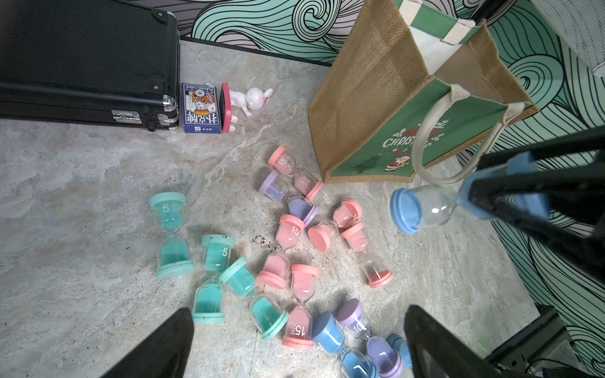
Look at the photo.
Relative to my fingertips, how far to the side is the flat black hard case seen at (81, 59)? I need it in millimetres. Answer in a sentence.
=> Seen from the wrist camera, the flat black hard case seen at (81, 59) is offset from the fingertips by 297 millimetres to the left.
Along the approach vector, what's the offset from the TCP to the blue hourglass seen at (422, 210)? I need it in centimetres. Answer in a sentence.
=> The forward distance from the fingertips along the gripper's pointing direction to the blue hourglass seen at (422, 210) is 11.2 centimetres.
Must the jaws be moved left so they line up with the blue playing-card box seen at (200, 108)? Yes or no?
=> yes
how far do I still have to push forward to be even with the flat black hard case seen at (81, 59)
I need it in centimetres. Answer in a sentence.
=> The approach depth from the fingertips to the flat black hard case seen at (81, 59) is about 27.5 centimetres.
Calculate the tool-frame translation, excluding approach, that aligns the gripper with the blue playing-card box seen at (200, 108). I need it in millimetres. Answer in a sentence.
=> The in-plane displacement from the gripper axis to the blue playing-card box seen at (200, 108) amounts to 171 millimetres to the left and 44 millimetres up.
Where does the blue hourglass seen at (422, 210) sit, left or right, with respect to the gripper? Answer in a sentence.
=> Relative to the end effector, the blue hourglass seen at (422, 210) falls on the right.
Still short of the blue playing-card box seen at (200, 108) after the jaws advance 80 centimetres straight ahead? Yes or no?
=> no
